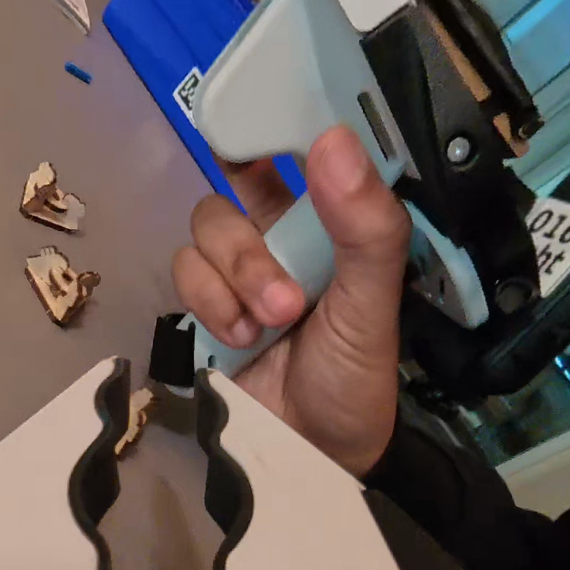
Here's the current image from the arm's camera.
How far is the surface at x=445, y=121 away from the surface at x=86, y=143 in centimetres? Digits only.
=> 26.9
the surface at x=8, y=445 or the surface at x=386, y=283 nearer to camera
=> surface at x=8, y=445
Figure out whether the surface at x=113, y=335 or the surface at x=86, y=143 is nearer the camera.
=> surface at x=113, y=335
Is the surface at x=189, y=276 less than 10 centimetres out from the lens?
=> no
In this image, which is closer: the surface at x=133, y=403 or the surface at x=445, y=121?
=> surface at x=445, y=121
